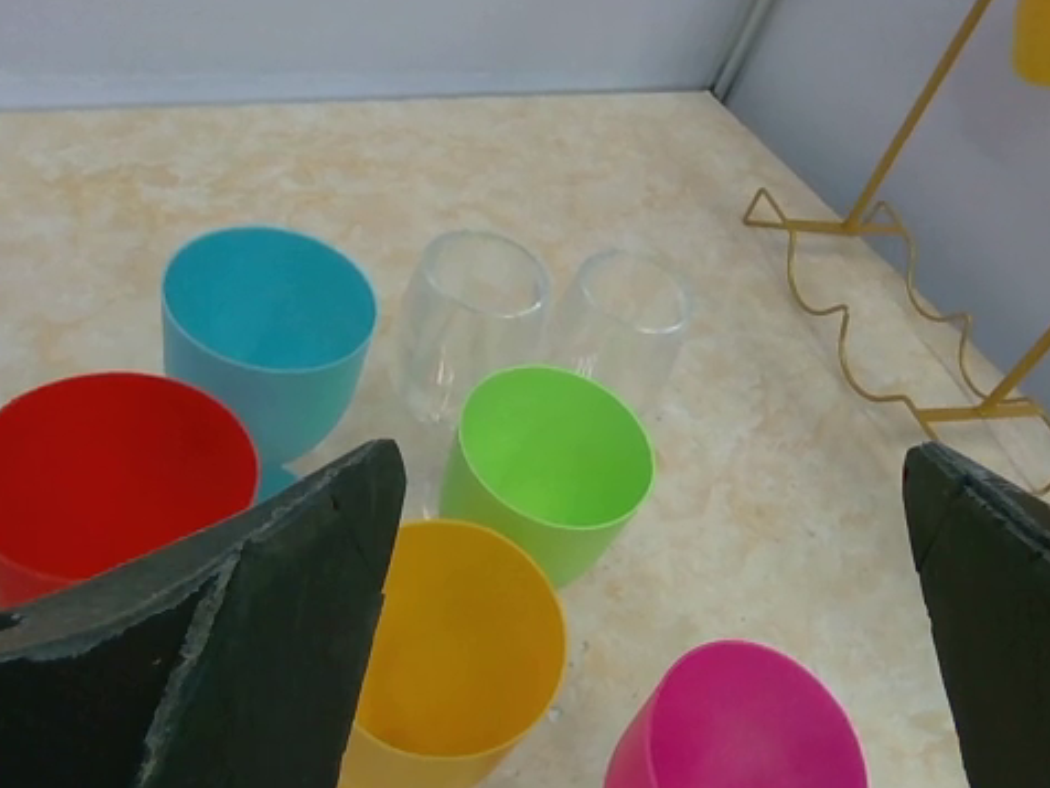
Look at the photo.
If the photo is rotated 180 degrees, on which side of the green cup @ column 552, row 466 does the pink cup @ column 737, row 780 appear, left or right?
left
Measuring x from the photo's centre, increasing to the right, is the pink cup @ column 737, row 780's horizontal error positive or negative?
positive
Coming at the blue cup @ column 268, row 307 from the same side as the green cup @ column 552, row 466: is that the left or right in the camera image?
right
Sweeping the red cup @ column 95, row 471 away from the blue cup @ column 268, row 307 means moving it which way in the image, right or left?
left
